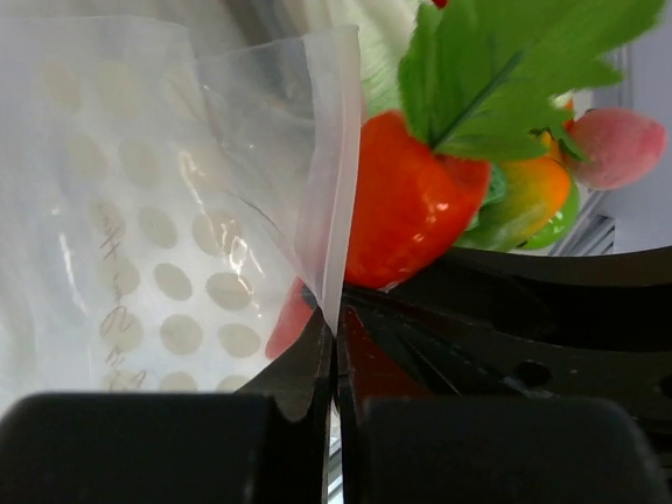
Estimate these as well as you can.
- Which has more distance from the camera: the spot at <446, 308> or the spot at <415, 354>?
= spot at <446, 308>
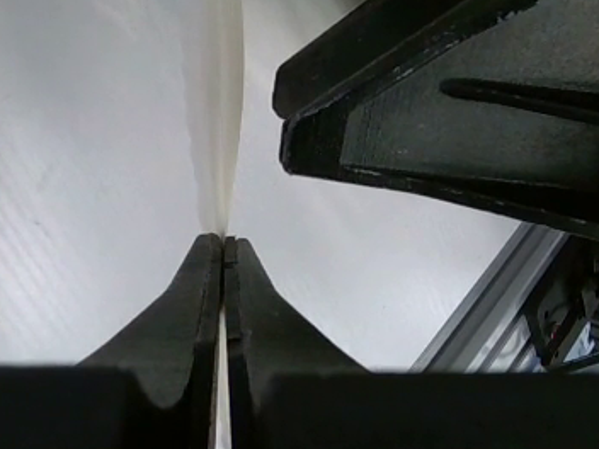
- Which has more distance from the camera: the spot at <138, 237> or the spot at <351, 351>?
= spot at <351, 351>
